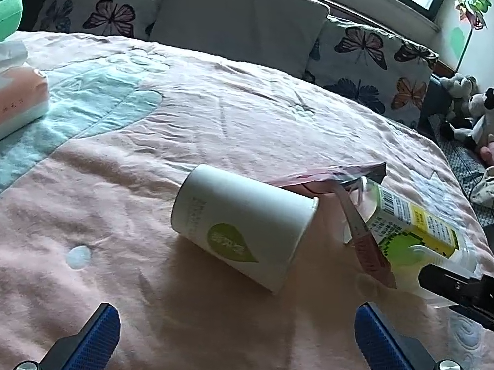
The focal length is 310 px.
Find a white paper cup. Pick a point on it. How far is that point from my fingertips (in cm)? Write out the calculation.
Where the fingertips would meet: at (234, 301), depth ≈ 13.1 cm
White paper cup: at (253, 225), depth ≈ 17.8 cm
Ahead = object depth - fingertip depth = 17.8 - 13.1 = 4.7 cm
Right of the fingertips ≈ 1.1 cm
Down from the fingertips ≈ -3.2 cm
Distance = √(ahead² + right² + down²) = √(4.7² + 1.1² + (-3.2)²) = 5.8 cm
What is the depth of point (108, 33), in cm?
89.1
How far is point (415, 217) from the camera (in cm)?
23.5
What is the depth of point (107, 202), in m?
0.231
